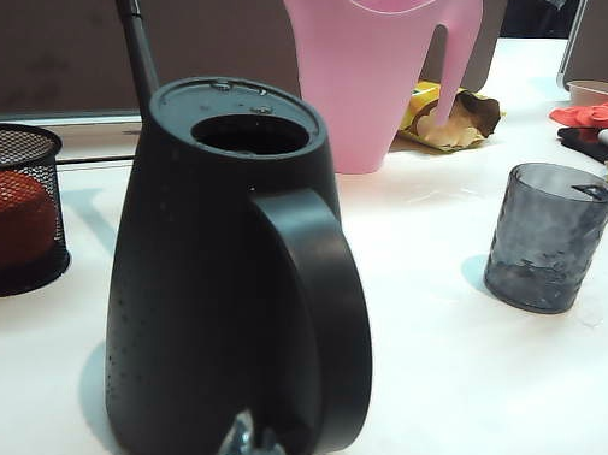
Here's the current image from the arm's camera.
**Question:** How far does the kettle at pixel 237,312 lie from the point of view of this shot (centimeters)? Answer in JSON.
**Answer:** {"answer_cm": 22.4}

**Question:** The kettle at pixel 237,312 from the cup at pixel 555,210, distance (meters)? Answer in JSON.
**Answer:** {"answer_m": 0.270}

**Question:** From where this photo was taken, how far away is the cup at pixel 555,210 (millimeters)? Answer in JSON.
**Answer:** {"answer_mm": 391}

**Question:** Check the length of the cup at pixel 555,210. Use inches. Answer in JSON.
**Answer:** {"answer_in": 4.7}

